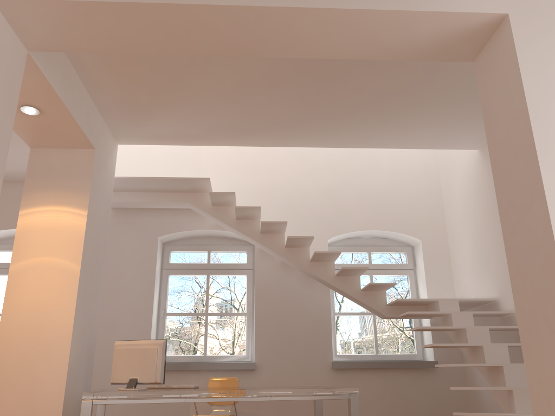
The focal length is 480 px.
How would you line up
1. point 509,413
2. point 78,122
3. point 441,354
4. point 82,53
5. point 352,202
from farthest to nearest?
1. point 352,202
2. point 441,354
3. point 78,122
4. point 82,53
5. point 509,413

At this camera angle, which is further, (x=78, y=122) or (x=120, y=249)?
(x=120, y=249)

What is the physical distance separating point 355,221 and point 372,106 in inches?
88.1

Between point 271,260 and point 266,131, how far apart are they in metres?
1.93

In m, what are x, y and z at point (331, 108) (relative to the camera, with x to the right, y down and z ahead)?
(0.54, -1.00, 4.84)

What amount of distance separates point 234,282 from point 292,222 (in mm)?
2314

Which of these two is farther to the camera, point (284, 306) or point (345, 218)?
point (345, 218)

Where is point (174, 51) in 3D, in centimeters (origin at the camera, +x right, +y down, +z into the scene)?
(-72, -109, 333)

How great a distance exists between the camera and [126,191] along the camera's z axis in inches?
233

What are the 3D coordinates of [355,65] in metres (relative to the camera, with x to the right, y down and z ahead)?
(0.67, -1.24, 4.16)

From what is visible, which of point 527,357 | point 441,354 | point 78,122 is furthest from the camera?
point 441,354

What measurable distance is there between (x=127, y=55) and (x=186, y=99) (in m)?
0.78

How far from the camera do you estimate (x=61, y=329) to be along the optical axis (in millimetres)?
4190

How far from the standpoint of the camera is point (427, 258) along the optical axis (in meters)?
6.57

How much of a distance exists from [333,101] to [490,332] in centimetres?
319

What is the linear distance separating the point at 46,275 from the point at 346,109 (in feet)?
10.7

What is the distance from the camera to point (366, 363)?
5.99 m

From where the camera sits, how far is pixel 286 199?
6.74 metres

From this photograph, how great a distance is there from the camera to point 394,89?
4.52 meters

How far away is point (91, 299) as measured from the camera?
4676mm

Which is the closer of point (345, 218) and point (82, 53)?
point (82, 53)

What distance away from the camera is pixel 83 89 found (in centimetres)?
442

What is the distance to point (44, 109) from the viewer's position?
13.3ft
